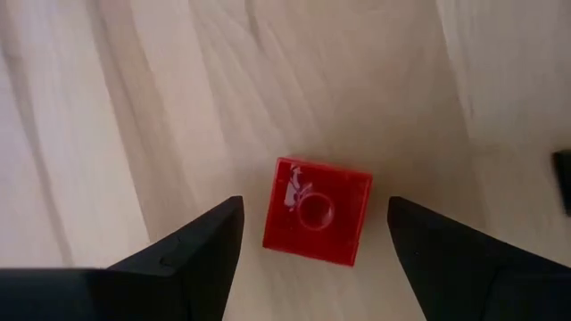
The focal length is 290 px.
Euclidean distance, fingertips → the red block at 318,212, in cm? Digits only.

1.1

